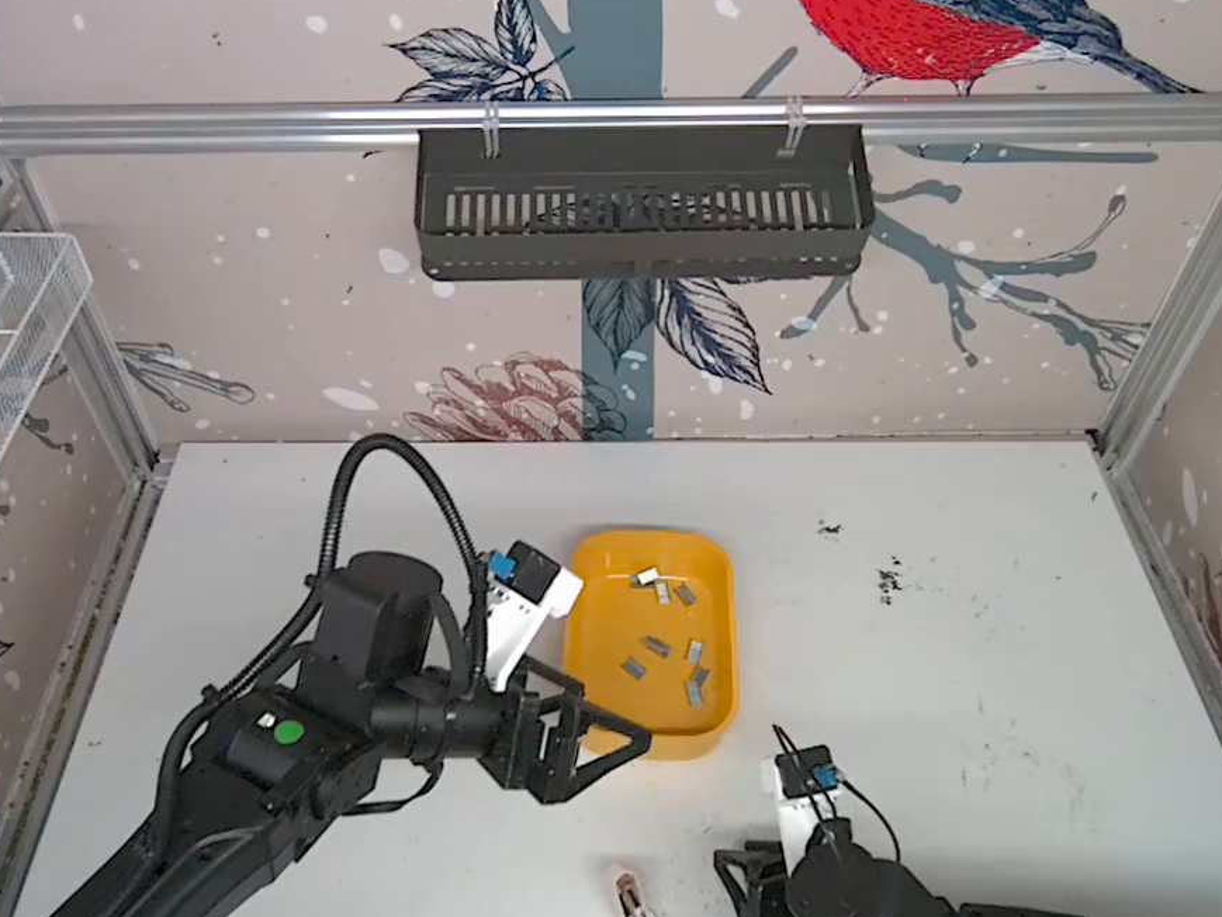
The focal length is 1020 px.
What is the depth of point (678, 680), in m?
1.031
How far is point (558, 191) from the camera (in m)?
0.960
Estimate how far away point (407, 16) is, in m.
0.901
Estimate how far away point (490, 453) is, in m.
1.248
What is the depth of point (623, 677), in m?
1.033
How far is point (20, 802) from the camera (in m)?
1.004
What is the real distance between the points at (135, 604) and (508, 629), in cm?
63.0
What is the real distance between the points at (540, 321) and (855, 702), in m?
0.532
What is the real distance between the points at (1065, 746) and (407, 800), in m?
0.662
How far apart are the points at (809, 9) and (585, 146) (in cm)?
22.7
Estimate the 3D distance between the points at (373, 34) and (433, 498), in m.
0.503
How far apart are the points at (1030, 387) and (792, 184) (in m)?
0.453
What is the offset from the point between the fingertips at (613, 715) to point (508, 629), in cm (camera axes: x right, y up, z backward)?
-7.0, 6.6, 6.2
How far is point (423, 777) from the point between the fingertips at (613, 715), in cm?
14.1
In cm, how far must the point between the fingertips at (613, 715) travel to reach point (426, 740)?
14.9
